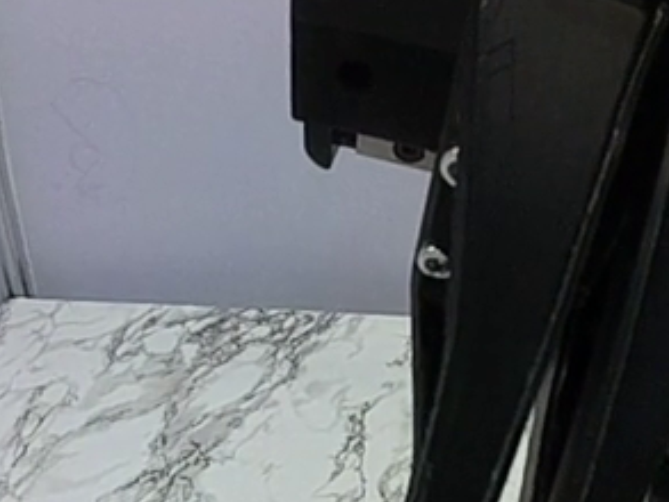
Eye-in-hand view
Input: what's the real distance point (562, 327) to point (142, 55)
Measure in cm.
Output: Somewhere around 79.4 cm.
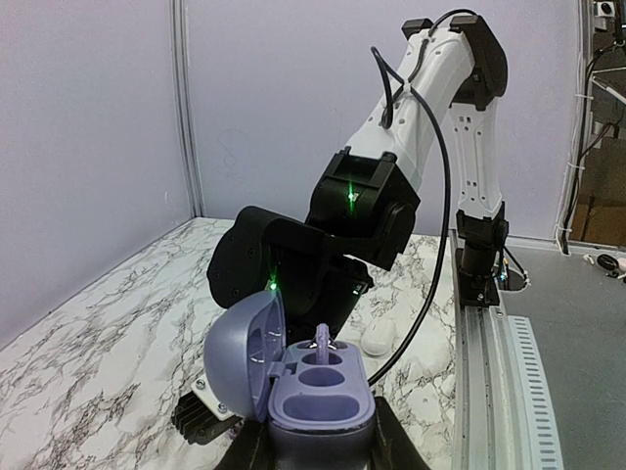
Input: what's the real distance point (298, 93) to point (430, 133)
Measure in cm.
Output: Somewhere around 55.7 cm.
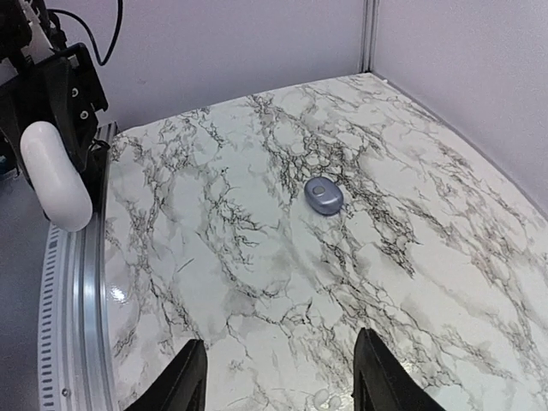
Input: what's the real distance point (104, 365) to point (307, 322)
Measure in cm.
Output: Somewhere around 25.0 cm.
